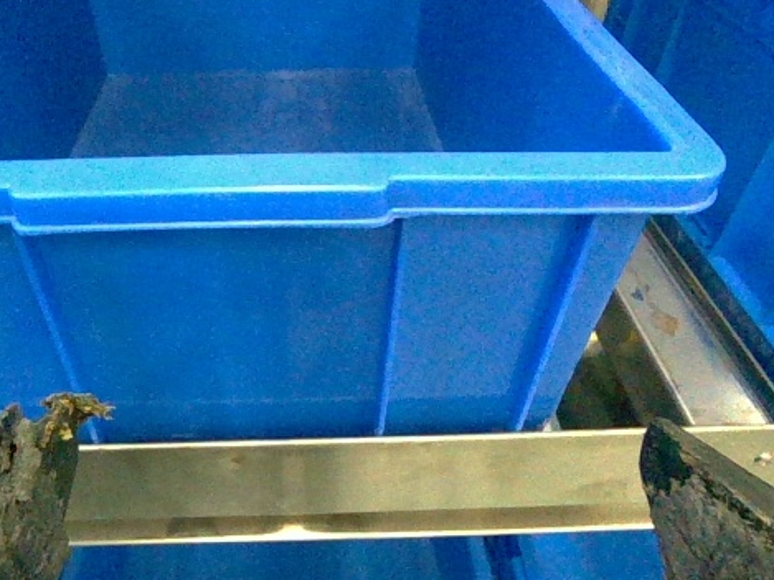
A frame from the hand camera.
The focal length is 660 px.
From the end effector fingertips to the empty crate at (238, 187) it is 4.7 inches.
